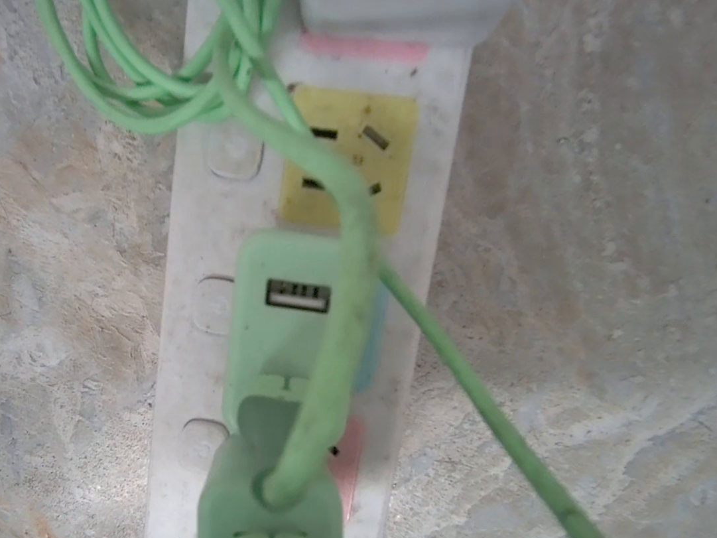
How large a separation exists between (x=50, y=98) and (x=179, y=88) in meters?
0.076

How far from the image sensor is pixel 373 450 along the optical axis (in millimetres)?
134

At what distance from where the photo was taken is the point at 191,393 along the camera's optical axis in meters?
0.130

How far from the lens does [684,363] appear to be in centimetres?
17.2

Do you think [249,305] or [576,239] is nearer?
[249,305]

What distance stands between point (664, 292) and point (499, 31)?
0.097 metres

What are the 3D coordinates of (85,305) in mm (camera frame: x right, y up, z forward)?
(-106, -12, 157)

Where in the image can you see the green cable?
[351, 245]

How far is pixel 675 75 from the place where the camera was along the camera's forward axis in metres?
0.170

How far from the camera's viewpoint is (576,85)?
0.167m

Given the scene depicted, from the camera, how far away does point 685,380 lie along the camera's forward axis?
0.173 metres

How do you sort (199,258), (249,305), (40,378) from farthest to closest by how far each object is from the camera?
(40,378)
(199,258)
(249,305)

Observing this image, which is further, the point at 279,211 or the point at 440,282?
the point at 440,282

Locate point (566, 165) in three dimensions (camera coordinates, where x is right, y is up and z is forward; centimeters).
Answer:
(6.6, 3.0, 16.8)

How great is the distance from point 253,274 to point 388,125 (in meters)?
0.057

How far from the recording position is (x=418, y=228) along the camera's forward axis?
0.439ft

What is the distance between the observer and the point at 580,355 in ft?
0.557

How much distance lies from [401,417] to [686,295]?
0.106 metres
